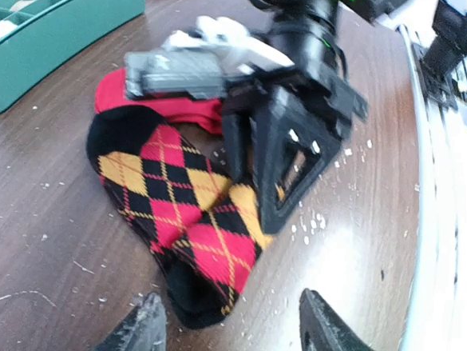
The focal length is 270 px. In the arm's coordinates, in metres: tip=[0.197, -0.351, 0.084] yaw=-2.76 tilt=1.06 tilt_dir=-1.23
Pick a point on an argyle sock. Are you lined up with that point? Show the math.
Argyle sock: pixel (174, 191)
Going straight down, the gripper lands at: (225, 315)
Gap right in the picture ≈ -0.038 m
Gap up in the picture ≈ 0.083 m
Picture right, in the arm's axes = (cos(yaw), sin(yaw)) = (cos(-2.76), sin(-2.76)) = (-0.928, -0.372)
Picture up, in the arm's axes = (-sin(yaw), cos(yaw)) = (0.372, -0.928)
Move = gap right * picture right + gap up * picture up = -0.038 * (-0.928, -0.372) + 0.083 * (0.372, -0.928) = (0.066, -0.063) m
New position = tip + move = (0.197, -0.351) + (0.066, -0.063) = (0.263, -0.414) m
Distance to move = sqrt(0.066^2 + (-0.063)^2) = 0.091 m
Lined up (within 0.02 m)? 0.091 >= 0.02, so no
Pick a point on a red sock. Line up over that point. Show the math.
Red sock: pixel (174, 107)
Going straight down, the gripper lands at: (225, 315)
Gap right in the picture ≈ -0.048 m
Gap up in the picture ≈ 0.164 m
Picture right, in the arm's axes = (cos(yaw), sin(yaw)) = (cos(-2.76), sin(-2.76)) = (-0.928, -0.372)
Picture up, in the arm's axes = (-sin(yaw), cos(yaw)) = (0.372, -0.928)
Move = gap right * picture right + gap up * picture up = -0.048 * (-0.928, -0.372) + 0.164 * (0.372, -0.928) = (0.106, -0.134) m
New position = tip + move = (0.197, -0.351) + (0.106, -0.134) = (0.303, -0.485) m
Distance to move = sqrt(0.106^2 + (-0.134)^2) = 0.171 m
Lined up to begin with (within 0.02 m)? 0.171 >= 0.02, so no
